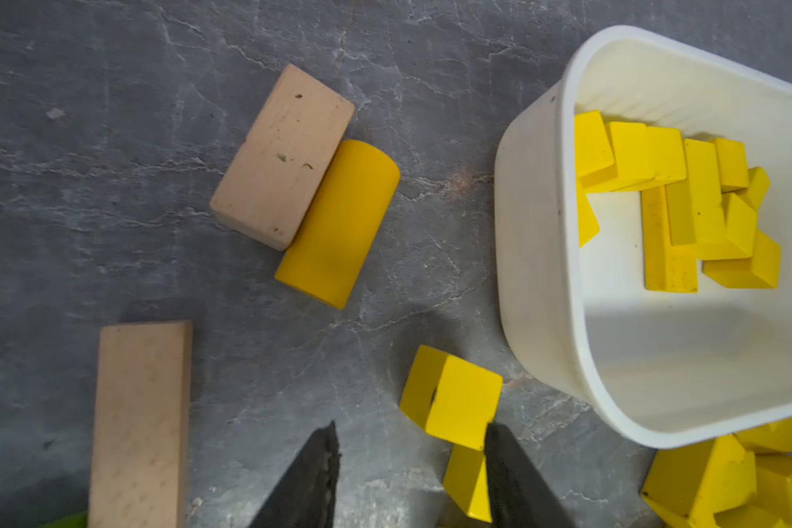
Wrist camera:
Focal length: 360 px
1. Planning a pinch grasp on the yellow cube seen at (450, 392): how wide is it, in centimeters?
4.0 cm, roughly.
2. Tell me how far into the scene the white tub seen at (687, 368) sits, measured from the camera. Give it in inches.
Roughly 8.8 in.
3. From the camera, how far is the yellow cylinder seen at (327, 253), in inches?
Close to 5.3 in.
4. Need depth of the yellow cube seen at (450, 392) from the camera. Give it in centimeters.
I'd say 14.4 cm.
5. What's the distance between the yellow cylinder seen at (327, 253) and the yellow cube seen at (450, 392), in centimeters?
Estimated: 7.2 cm.
